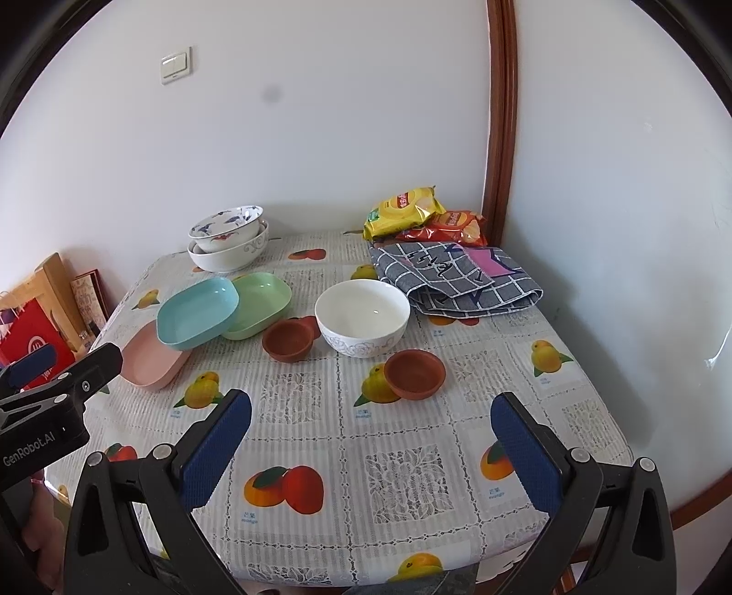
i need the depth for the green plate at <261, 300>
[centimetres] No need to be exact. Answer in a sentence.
Seen from the camera, the green plate at <261, 300> lies at a depth of 47 cm.
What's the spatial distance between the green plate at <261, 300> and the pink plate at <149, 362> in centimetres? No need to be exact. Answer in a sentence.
The distance from the green plate at <261, 300> to the pink plate at <149, 362> is 23 cm.
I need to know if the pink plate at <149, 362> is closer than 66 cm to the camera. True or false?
True.
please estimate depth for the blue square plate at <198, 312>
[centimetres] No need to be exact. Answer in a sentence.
The blue square plate at <198, 312> sits 40 cm from the camera.
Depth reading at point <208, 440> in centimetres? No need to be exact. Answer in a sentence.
Point <208, 440> is at a depth of 7 cm.
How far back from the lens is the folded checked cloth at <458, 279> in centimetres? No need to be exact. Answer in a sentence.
The folded checked cloth at <458, 279> lies at roughly 47 cm from the camera.
